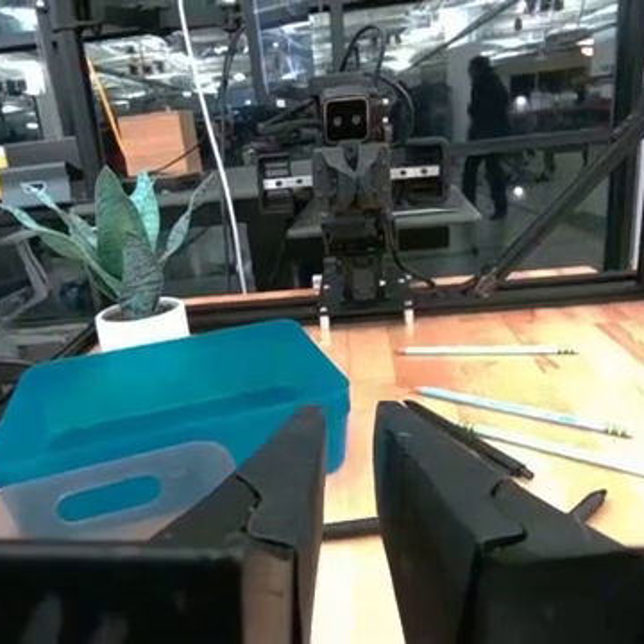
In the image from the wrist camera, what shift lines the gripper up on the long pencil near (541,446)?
Translate 172mm right and 178mm down.
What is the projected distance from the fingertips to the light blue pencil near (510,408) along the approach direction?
347mm from the fingertips.
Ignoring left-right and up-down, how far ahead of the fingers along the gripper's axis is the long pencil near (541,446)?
Approximately 284mm.
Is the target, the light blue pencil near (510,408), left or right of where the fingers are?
That's right.
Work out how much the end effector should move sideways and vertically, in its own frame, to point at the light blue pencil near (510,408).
Move the gripper 171mm right and 179mm down.
